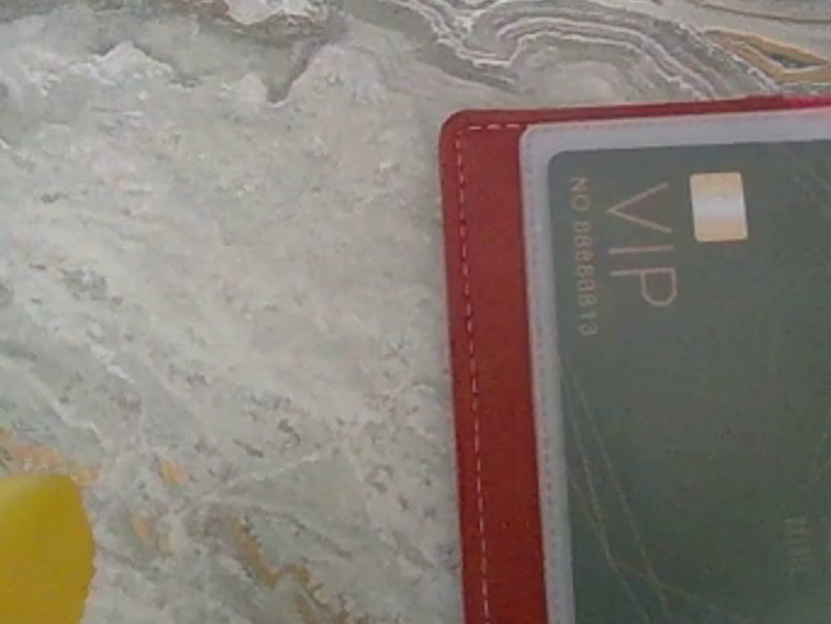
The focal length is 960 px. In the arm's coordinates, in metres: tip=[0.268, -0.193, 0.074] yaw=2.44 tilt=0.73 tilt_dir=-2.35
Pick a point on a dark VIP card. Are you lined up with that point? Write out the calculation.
Dark VIP card: at (734, 439)
Going straight down, the gripper lands at: (538, 500)
Offset right in the picture ≈ 0.031 m
Offset up in the picture ≈ 0.009 m
Picture right, in the arm's axes = (cos(yaw), sin(yaw)) = (cos(2.44), sin(2.44)) = (-0.764, 0.645)
Picture up, in the arm's axes = (-sin(yaw), cos(yaw)) = (-0.645, -0.764)
Move = offset right · picture right + offset up · picture up = 0.031 · (-0.764, 0.645) + 0.009 · (-0.645, -0.764) = (-0.029, 0.013) m
New position = tip + move = (0.268, -0.193) + (-0.029, 0.013) = (0.239, -0.180) m
Length of the move = √((-0.029)² + 0.013²) = 0.032 m
Lined up (within 0.02 m)? 0.032 ≥ 0.02, so no
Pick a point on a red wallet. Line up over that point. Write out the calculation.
Red wallet: at (493, 439)
Going straight down, the gripper lands at: (538, 500)
Offset right in the picture ≈ -0.006 m
Offset up in the picture ≈ 0.009 m
Picture right, in the arm's axes = (cos(yaw), sin(yaw)) = (cos(2.44), sin(2.44)) = (-0.764, 0.645)
Picture up, in the arm's axes = (-sin(yaw), cos(yaw)) = (-0.645, -0.764)
Move = offset right · picture right + offset up · picture up = -0.006 · (-0.764, 0.645) + 0.009 · (-0.645, -0.764) = (-0.001, -0.011) m
New position = tip + move = (0.268, -0.193) + (-0.001, -0.011) = (0.267, -0.204) m
Length of the move = √((-0.001)² + (-0.011)²) = 0.011 m
Lined up already (within 0.02 m)? 0.011 < 0.02, so yes
